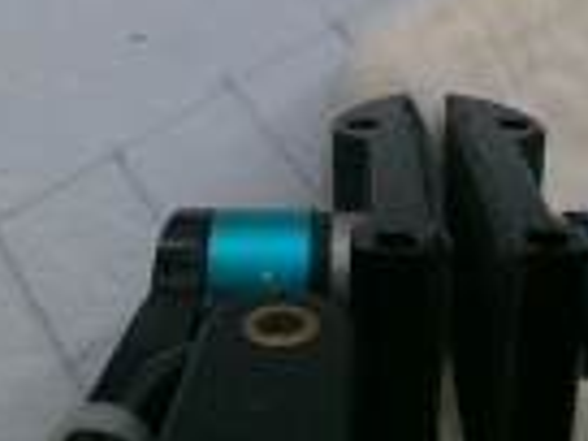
Looking through the camera, the point at column 482, row 265 is about 8.4cm away.
As far as I can tell, the point at column 304, row 192 is 13.3cm from the camera.
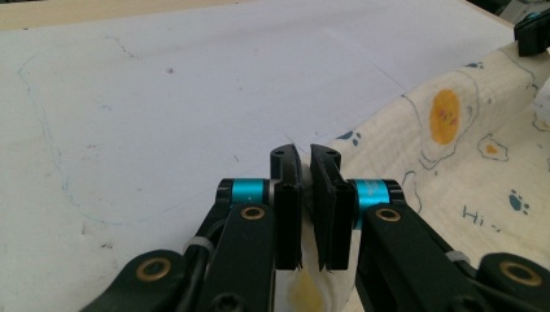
Looking through the camera, the point at column 22, row 224 is about 13.4cm away.
As far as I can tell, the point at column 123, row 183 is 15.7cm from the camera.
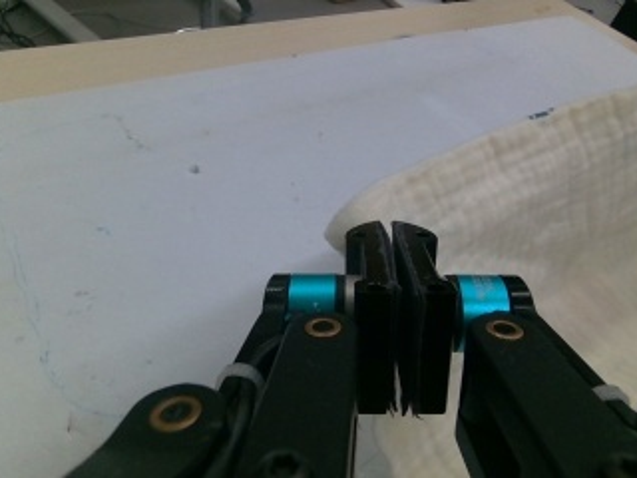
Looking through the camera, the point at column 102, row 391 is about 16.3cm away.
As far as I can tell, the point at column 289, row 182 is 24.9cm from the camera.
